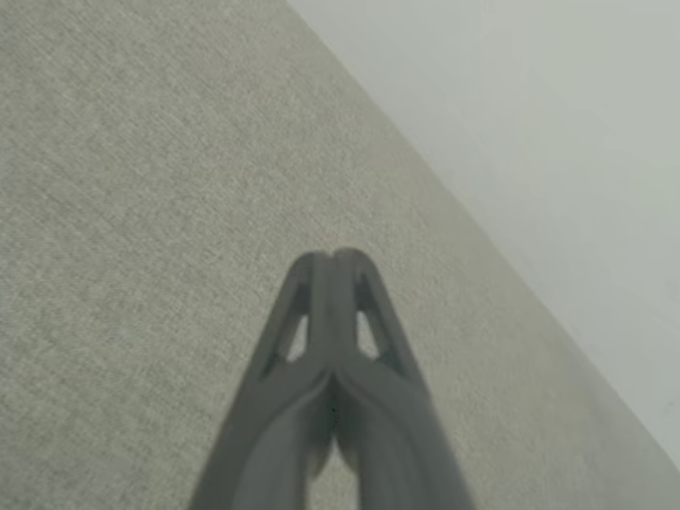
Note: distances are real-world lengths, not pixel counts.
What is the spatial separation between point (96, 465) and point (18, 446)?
0.022 meters

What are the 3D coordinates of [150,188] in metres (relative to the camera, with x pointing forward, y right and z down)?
(0.238, -0.067, -0.024)

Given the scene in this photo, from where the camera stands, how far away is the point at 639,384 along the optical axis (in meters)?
0.887

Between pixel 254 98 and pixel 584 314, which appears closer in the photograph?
pixel 254 98

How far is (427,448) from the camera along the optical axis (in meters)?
0.071

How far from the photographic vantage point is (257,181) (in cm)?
29.0

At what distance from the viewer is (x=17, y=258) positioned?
188 millimetres

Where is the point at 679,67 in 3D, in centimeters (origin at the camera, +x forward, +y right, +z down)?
(60.2, 31.4, -17.4)

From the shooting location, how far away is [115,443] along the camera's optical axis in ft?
0.620

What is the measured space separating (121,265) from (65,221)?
0.021 meters

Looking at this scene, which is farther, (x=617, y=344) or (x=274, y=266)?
(x=617, y=344)

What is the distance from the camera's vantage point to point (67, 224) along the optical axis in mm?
205

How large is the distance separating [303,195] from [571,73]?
0.411m

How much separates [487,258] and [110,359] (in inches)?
12.57

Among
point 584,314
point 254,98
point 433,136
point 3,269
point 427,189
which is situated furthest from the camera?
point 584,314

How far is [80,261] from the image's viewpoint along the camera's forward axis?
204 millimetres

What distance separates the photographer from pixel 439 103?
0.656 metres

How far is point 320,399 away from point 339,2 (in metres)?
0.578

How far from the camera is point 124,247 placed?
8.59 inches

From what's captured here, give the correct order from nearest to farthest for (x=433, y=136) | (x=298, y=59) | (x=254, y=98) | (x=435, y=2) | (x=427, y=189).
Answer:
(x=254, y=98)
(x=298, y=59)
(x=427, y=189)
(x=435, y=2)
(x=433, y=136)

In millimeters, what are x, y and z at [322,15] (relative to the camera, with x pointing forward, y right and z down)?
(612, -16, -222)

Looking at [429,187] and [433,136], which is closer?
[429,187]

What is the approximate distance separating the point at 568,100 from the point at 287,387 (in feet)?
2.050
